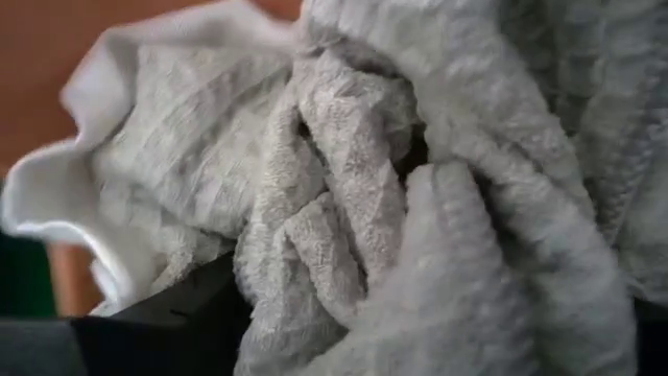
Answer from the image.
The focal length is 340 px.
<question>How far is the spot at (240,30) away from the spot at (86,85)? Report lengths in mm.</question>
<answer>49 mm</answer>
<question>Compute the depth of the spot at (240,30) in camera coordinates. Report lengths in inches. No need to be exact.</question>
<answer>4 in</answer>
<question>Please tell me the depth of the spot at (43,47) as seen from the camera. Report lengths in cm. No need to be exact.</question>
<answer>14 cm</answer>
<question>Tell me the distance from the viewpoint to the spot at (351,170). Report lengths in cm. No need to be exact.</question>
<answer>7 cm</answer>
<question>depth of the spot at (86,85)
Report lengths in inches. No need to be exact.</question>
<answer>4 in</answer>
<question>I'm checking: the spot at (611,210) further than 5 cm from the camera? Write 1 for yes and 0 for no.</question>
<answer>1</answer>
